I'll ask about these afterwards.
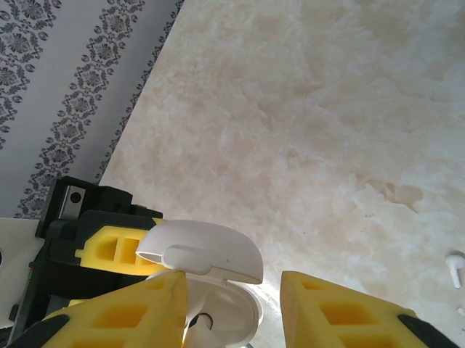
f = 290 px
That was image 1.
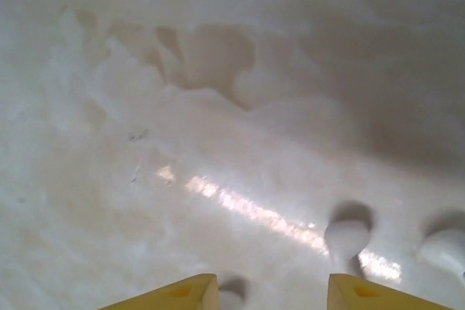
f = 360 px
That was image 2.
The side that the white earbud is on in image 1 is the right.
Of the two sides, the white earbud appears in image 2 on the right.
